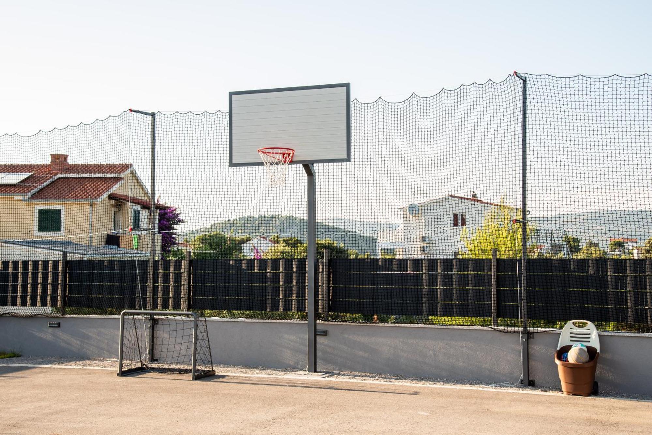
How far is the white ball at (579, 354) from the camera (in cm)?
744.1
